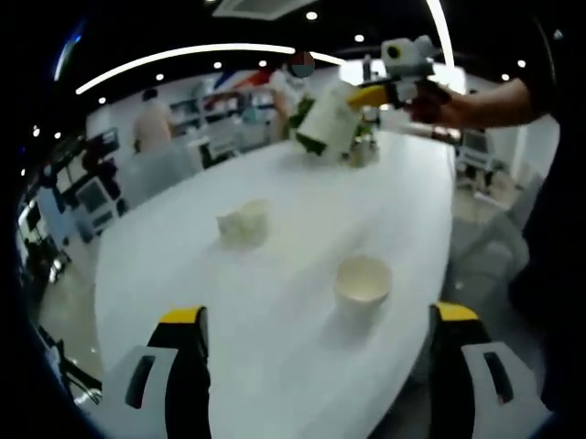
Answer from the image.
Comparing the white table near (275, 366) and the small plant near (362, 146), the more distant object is the small plant.
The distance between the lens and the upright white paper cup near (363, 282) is 22.2 cm.
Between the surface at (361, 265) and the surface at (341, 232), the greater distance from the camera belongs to the surface at (341, 232).
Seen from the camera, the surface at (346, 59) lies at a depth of 383.7 cm.
